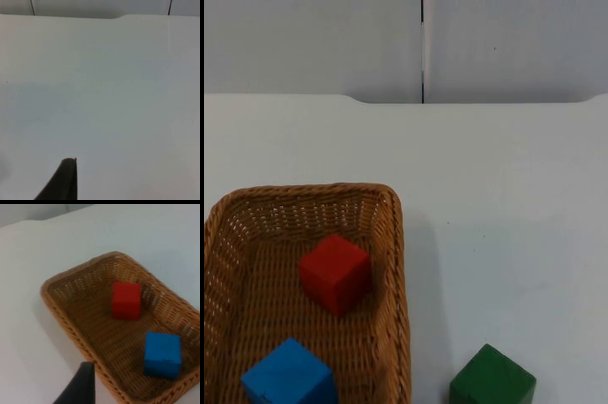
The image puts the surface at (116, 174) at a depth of 16.4 inches.
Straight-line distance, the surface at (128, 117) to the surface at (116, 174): 4.8 inches.
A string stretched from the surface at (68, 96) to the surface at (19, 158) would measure 6.5 inches.
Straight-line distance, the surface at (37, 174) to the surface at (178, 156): 9.4 inches.
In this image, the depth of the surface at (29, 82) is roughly 22.3 inches.
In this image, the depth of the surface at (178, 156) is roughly 17.2 inches.
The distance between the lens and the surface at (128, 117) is 19.5 inches.
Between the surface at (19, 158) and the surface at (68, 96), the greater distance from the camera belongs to the surface at (68, 96).
